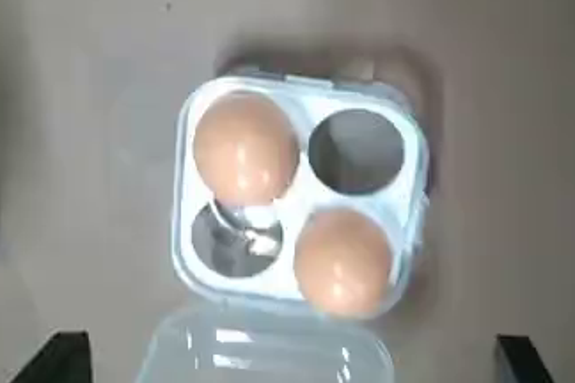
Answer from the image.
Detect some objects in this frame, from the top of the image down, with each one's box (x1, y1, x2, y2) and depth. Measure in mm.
clear plastic egg carton: [172, 71, 429, 317]; 307 mm
brown egg: [193, 92, 300, 207]; 264 mm
brown egg: [295, 209, 392, 317]; 280 mm

